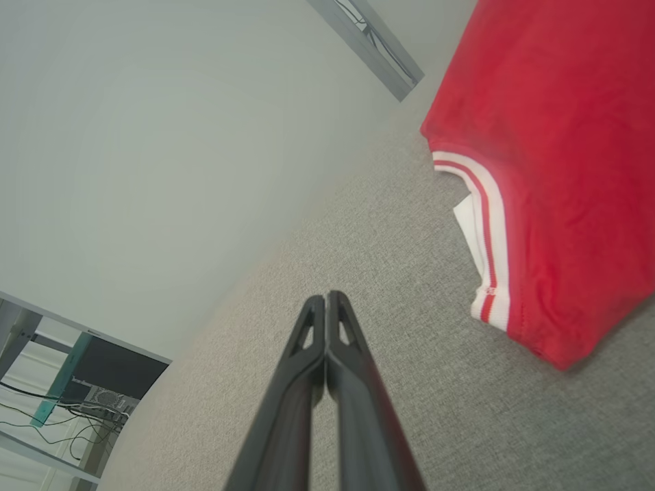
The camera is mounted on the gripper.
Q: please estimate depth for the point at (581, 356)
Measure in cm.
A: 13.4 cm
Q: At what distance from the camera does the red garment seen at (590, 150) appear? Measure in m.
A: 0.141 m
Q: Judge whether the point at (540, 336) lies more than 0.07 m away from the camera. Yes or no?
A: yes
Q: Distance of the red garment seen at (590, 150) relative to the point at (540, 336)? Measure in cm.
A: 8.2 cm
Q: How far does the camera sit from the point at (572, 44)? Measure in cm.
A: 15.0 cm
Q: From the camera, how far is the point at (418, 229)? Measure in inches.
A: 9.6 in
